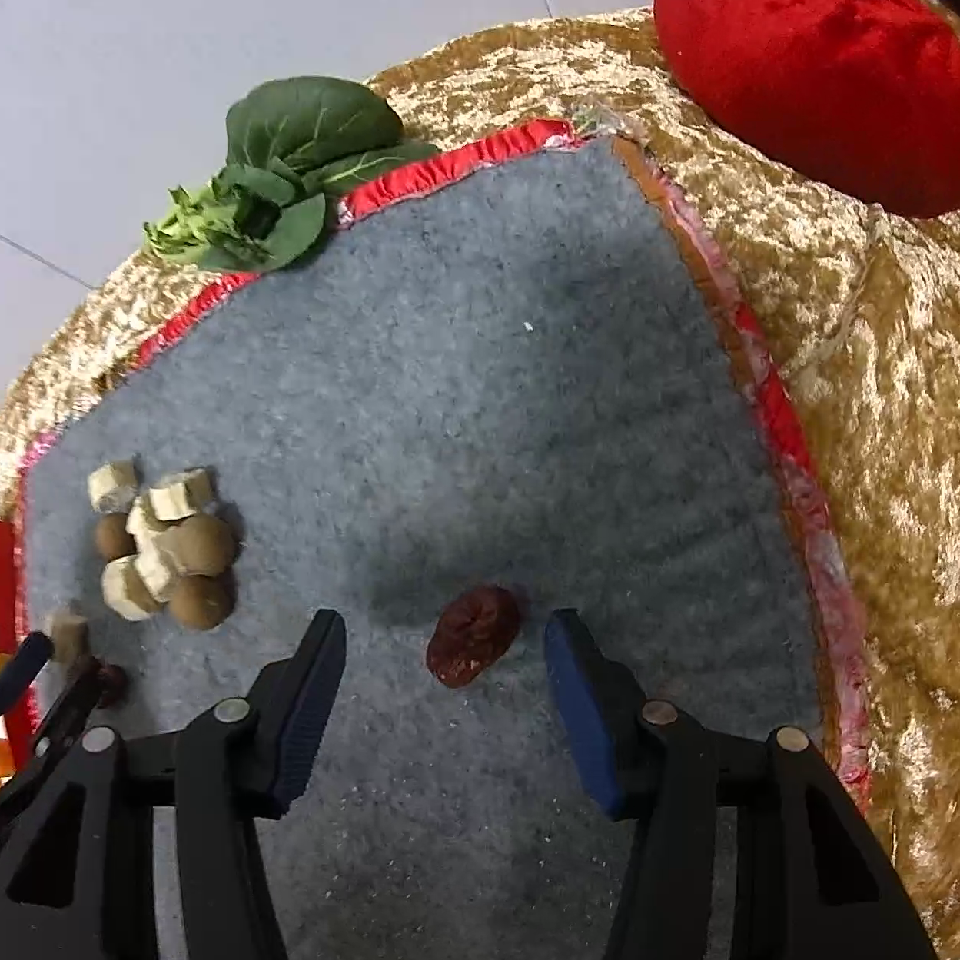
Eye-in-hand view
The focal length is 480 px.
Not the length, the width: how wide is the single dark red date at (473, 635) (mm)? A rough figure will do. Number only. 20
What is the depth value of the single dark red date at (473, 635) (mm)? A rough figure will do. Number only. 117
